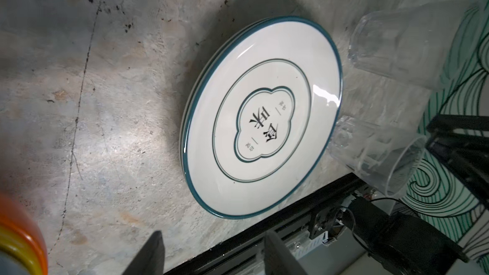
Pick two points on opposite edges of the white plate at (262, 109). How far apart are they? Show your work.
True span ~ 19.1 cm
Opposite edges: (218, 215), (301, 18)
Apparent span = sqrt((301 - 218)**2 + (215 - 18)**2) = 214 px
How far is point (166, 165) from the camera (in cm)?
20.3
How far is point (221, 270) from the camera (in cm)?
30.2
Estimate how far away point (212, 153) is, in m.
0.210
